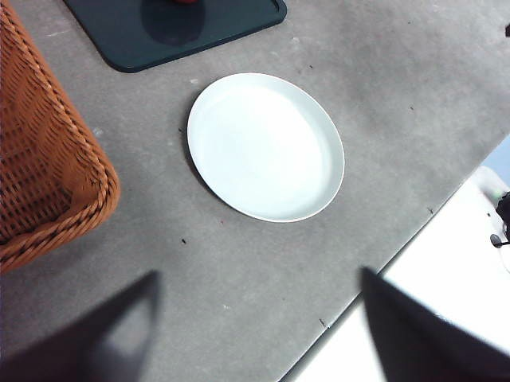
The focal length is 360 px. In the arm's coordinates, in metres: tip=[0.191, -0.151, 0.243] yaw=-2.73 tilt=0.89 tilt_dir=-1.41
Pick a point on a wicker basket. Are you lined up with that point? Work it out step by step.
Wicker basket: pixel (59, 182)
Going straight down, the gripper lands at: (186, 345)
Error right in the picture: about -0.123 m
Error up in the picture: about 0.126 m
Picture right, in the arm's axes = (cos(yaw), sin(yaw)) = (cos(-2.73), sin(-2.73)) = (-0.916, -0.400)
Picture up, in the arm's axes = (-sin(yaw), cos(yaw)) = (0.400, -0.916)
Move = error right * picture right + error up * picture up = -0.123 * (-0.916, -0.400) + 0.126 * (0.400, -0.916) = (0.163, -0.066) m
Target = tip + move = (0.191, -0.151) + (0.163, -0.066) = (0.354, -0.217) m
Distance to move = sqrt(0.163^2 + (-0.066)^2) = 0.176 m
Lined up (within 0.02 m)? 0.176 >= 0.02, so no
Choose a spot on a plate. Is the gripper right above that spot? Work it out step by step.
Plate: pixel (266, 149)
Going straight down, the gripper lands at: (186, 345)
Error right in the picture: about 0.072 m
Error up in the picture: about 0.209 m
Picture right, in the arm's axes = (cos(yaw), sin(yaw)) = (cos(-2.73), sin(-2.73)) = (-0.916, -0.400)
Picture up, in the arm's axes = (-sin(yaw), cos(yaw)) = (0.400, -0.916)
Move = error right * picture right + error up * picture up = 0.072 * (-0.916, -0.400) + 0.209 * (0.400, -0.916) = (0.018, -0.220) m
Target = tip + move = (0.191, -0.151) + (0.018, -0.220) = (0.209, -0.371) m
Distance to move = sqrt(0.018^2 + (-0.220)^2) = 0.221 m
Lined up (within 0.02 m)? 0.221 >= 0.02, so no
